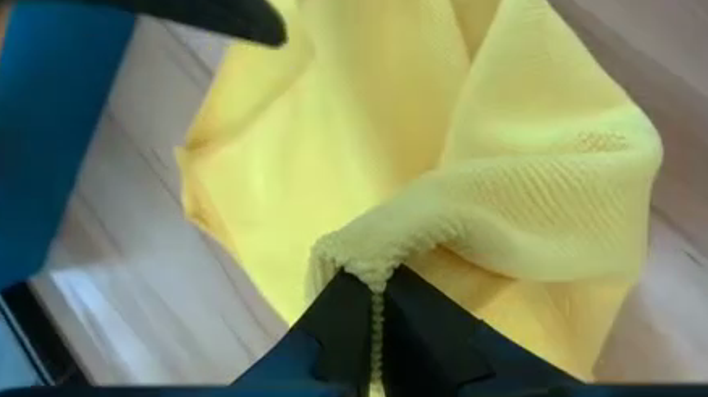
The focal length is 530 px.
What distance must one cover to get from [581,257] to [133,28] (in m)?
0.247

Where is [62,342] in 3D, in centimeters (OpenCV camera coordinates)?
(-21.0, 10.4, 36.3)

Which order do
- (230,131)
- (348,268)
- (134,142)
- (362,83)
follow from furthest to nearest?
(134,142) → (230,131) → (362,83) → (348,268)

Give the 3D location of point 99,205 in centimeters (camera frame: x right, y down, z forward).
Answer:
(-15.8, 0.5, 31.4)

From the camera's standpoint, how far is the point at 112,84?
0.945ft

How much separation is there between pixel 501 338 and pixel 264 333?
0.670 ft

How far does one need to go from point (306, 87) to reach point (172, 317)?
6.46 inches

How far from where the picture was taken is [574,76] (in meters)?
0.157

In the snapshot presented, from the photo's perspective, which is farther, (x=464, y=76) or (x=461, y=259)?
(x=464, y=76)

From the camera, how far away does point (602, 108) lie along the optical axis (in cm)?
15.5

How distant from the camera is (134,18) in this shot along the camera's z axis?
26.8cm

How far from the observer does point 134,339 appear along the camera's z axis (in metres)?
0.317

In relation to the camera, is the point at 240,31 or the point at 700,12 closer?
the point at 240,31

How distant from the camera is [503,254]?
11.9 centimetres

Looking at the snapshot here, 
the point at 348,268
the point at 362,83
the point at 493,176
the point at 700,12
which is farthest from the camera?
the point at 362,83

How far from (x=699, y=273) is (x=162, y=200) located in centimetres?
24.2

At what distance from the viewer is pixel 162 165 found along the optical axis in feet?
0.911

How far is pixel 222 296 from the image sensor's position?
0.271 meters

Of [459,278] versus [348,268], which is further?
[459,278]

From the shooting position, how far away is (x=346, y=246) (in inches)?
3.95

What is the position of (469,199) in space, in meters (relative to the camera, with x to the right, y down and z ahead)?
(0.025, 0.000, 0.116)

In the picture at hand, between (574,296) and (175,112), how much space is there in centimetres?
20.6

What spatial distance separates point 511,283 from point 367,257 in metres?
0.053
